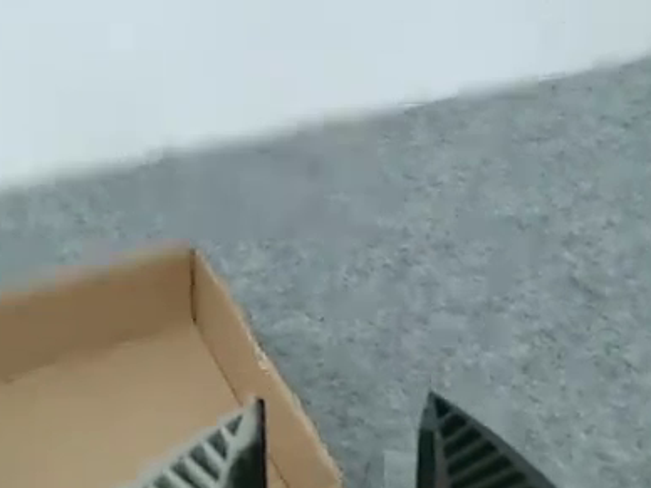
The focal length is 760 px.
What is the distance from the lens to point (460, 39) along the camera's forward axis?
0.59m

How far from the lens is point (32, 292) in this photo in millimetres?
359

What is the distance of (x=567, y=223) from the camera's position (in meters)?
0.49

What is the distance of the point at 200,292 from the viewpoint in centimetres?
39.0

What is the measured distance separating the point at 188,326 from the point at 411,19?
28.7 centimetres

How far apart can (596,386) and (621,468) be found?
0.05 m

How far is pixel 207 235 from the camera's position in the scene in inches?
18.88

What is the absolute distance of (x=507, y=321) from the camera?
0.44 m

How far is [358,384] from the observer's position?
0.41 metres

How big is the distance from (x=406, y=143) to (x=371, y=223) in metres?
0.09

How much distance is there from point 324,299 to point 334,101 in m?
0.18

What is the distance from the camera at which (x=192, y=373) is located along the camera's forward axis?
0.39 meters

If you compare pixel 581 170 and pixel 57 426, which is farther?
pixel 581 170

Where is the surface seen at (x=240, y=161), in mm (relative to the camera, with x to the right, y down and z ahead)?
(-59, -57, 533)

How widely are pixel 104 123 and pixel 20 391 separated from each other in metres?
0.20

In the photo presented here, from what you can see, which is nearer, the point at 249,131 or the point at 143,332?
the point at 143,332

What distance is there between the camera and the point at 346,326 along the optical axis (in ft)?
1.43

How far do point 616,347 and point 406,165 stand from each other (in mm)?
190

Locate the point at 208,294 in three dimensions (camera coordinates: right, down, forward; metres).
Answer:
(-0.058, 0.025, 0.380)

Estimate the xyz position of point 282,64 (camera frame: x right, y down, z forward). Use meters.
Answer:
(-0.029, -0.123, 0.535)

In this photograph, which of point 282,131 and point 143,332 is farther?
point 282,131
